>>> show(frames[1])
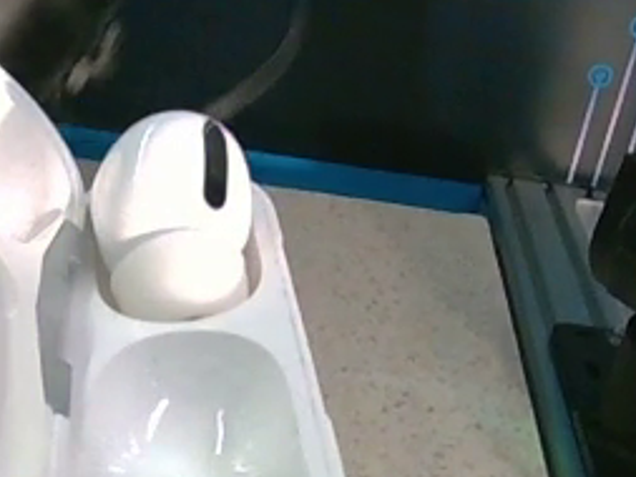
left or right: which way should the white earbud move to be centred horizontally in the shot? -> Right
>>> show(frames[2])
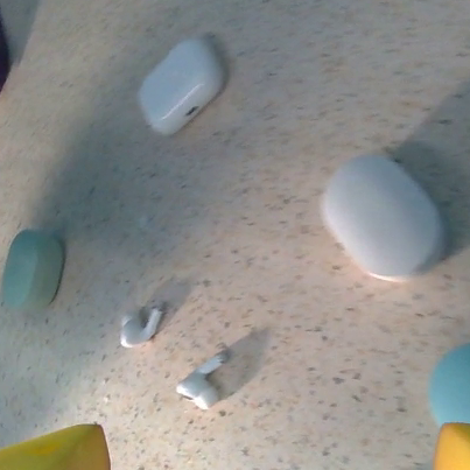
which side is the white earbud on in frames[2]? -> Left
